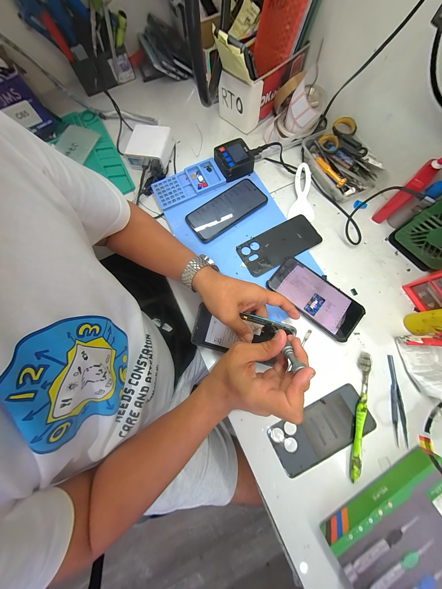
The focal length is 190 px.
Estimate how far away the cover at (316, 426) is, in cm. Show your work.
Opposite edges: (279, 461), (368, 410)
Physical size across the line of sight ≈ 16.3 cm
Apparent size = √((368 - 279)² + (461 - 410)²) = 103 px
Distance = focal length · physical size / apparent size = 190 · 16.3 / 103 = 30.1 cm
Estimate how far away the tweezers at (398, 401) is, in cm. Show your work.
Opposite edges: (387, 355), (399, 446)
Physical size across the line of sight ≈ 14.6 cm
Apparent size = √((399 - 387)² + (446 - 355)²) = 92 px
Distance = focal length · physical size / apparent size = 190 · 14.6 / 92 = 30.2 cm
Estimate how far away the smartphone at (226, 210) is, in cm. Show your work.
Opposite edges: (193, 231), (258, 188)
Physical size across the line of sight ≈ 16.0 cm
Apparent size = √((258 - 193)² + (231 - 188)²) = 78 px
Distance = focal length · physical size / apparent size = 190 · 16.0 / 78 = 39.0 cm
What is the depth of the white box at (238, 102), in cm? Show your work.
Opposite edges: (223, 70), (247, 134)
Physical size across the line of sight ≈ 15.4 cm
Apparent size = √((247 - 223)² + (134 - 70)²) = 68 px
Distance = focal length · physical size / apparent size = 190 · 15.4 / 68 = 43.0 cm
